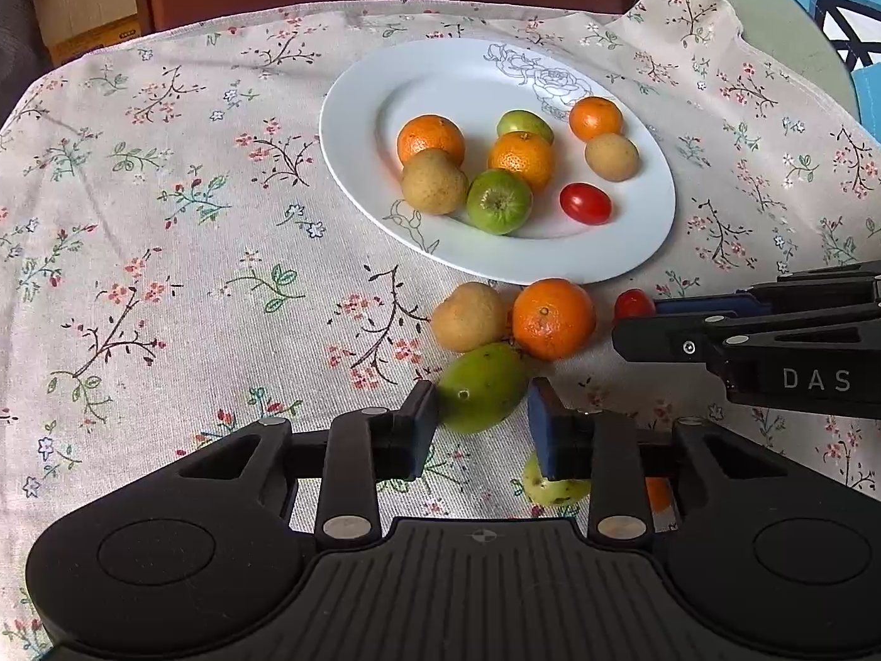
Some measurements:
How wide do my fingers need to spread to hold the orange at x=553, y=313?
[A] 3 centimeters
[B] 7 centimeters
[A]

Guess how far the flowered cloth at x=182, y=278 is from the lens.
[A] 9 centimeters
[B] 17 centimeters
[B]

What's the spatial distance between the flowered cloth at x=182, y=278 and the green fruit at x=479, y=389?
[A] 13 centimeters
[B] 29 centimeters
[A]

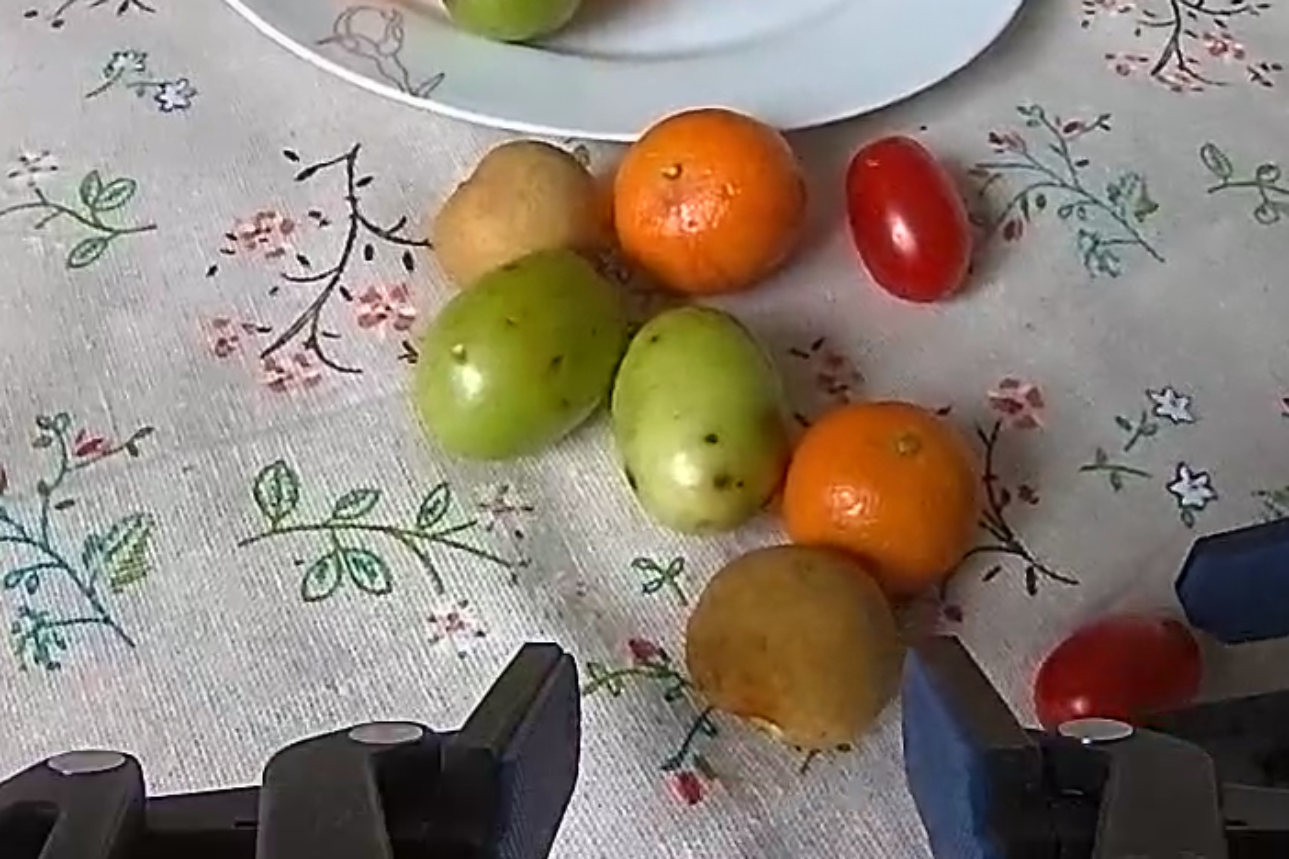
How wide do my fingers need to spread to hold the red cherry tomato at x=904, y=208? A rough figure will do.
2 centimeters.

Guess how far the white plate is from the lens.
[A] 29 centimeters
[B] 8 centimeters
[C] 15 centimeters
[A]

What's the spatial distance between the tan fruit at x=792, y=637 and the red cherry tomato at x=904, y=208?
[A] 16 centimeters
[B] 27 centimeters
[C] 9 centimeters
[C]

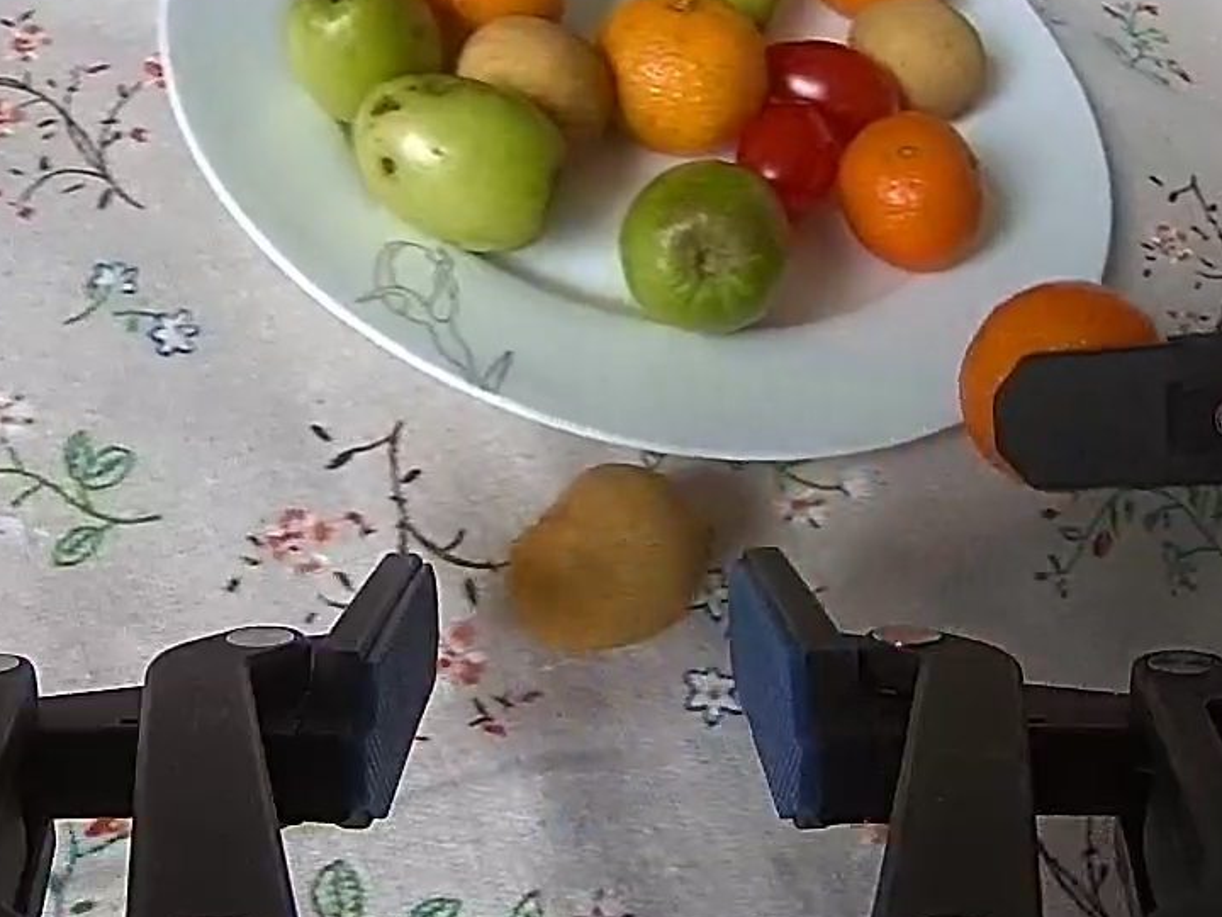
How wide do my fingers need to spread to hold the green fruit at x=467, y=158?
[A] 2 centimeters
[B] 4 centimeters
[B]

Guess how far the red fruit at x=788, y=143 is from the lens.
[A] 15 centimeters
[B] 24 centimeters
[B]

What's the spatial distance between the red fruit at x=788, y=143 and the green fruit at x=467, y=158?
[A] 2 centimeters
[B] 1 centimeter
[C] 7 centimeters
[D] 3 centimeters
[C]

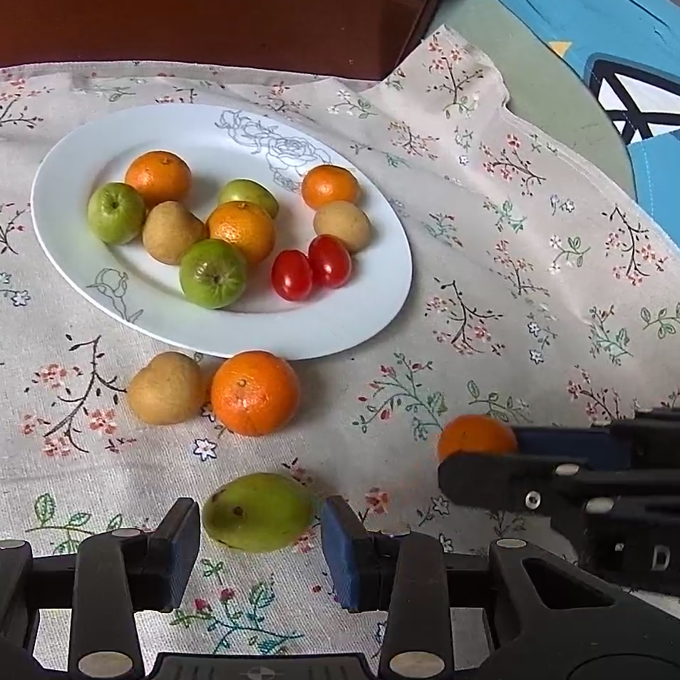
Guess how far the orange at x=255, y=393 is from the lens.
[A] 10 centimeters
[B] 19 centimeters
[B]

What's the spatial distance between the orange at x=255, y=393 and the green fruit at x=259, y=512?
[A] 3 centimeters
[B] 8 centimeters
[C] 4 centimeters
[C]

